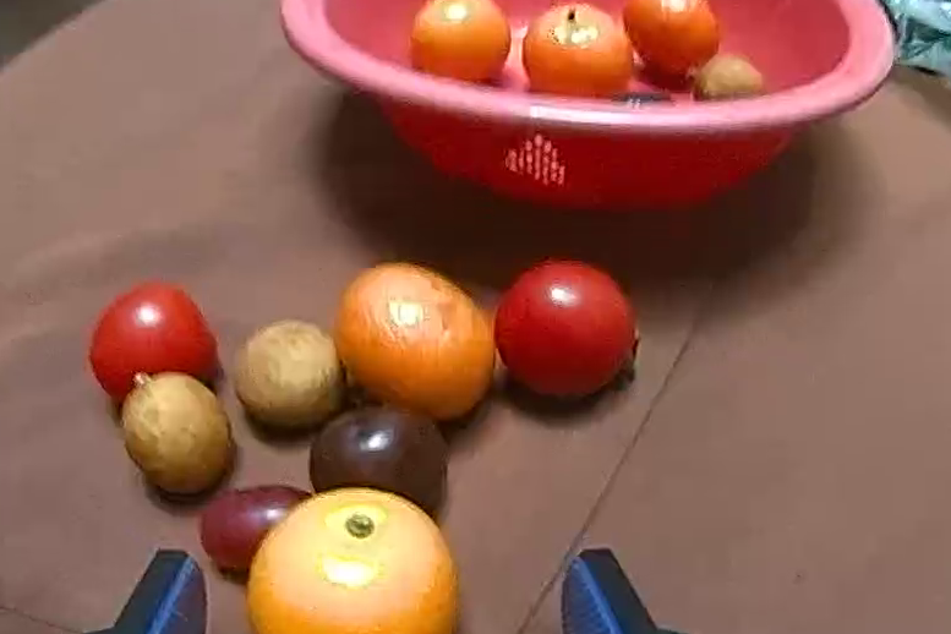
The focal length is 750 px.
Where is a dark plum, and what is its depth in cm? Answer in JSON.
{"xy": [380, 458], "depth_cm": 14.5}
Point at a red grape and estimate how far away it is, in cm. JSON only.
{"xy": [242, 519], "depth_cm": 14.8}
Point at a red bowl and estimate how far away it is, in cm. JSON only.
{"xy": [842, 100], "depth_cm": 14.6}
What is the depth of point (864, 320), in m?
0.17
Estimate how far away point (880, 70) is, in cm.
15.4
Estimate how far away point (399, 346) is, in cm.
15.5
